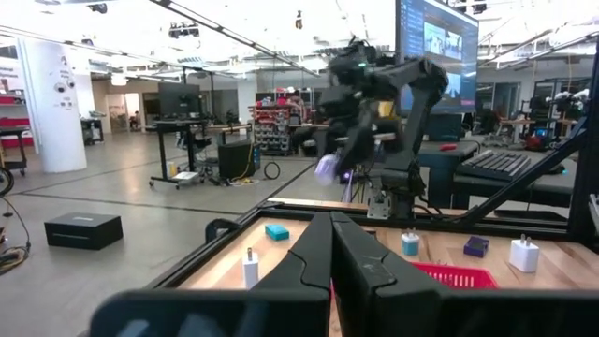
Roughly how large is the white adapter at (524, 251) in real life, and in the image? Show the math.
True size ≈ 6.0 cm
Edge pixels: (522, 271), (526, 238)
Size in pixels = √((526 - 522)² + (271 - 238)²) = 33 px
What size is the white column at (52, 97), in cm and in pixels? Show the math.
True size ≈ 185.4 cm
Edge pixels: (43, 42), (65, 171)
Size in pixels = √((65 - 43)² + (171 - 42)²) = 131 px
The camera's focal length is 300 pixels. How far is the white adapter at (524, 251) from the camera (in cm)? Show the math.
Depth = focal length × true size / size in pixels = 300 × 6.0 / 33 = 54.5 cm
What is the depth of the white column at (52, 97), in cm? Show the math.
Depth = focal length × true size / size in pixels = 300 × 185.4 / 131 = 424.6 cm
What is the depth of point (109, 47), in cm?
492.0
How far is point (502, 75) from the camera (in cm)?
466.0
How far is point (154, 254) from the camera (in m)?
2.34
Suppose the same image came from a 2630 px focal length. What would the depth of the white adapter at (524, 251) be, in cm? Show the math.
Depth = focal length × true size / size in pixels = 2630 × 6.0 / 33 = 478.2 cm
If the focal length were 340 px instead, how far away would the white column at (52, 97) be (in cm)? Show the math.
Depth = focal length × true size / size in pixels = 340 × 185.4 / 131 = 481.2 cm
